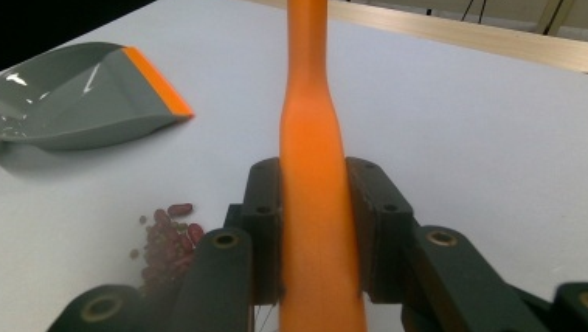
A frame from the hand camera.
How far from the spot at pixel (194,24) is the spot at pixel (522,13)? No need to be exact. Answer in a sentence. Answer: In the real scene, the spot at pixel (522,13) and the spot at pixel (194,24) are separated by 122 centimeters, point to point.
Please give distance of the spot at pixel (86,84) from the spot at pixel (394,222). No need to be exact. Answer in a sentence. Answer: The spot at pixel (394,222) lies at a distance from the spot at pixel (86,84) of about 37 centimeters.
Estimate depth: the spot at pixel (478,293). No need to be exact. Answer in a sentence. Answer: In camera coordinates, the spot at pixel (478,293) has a depth of 6 centimeters.
Estimate how far from the lens the spot at pixel (501,123) is. No need to be exact. Answer in a sentence. Answer: The spot at pixel (501,123) is at a depth of 25 centimeters.
please estimate depth for the spot at pixel (522,13)
No need to be exact. Answer in a sentence. Answer: The distance between the lens and the spot at pixel (522,13) is 117 centimeters.
Determine whether the spot at pixel (146,275) is positioned at a distance of less than 42 centimeters from the camera. Answer: yes
Camera distance of the spot at pixel (394,222)? No need to be exact. Answer in a sentence. Answer: From the lens, the spot at pixel (394,222) is about 8 centimeters away.
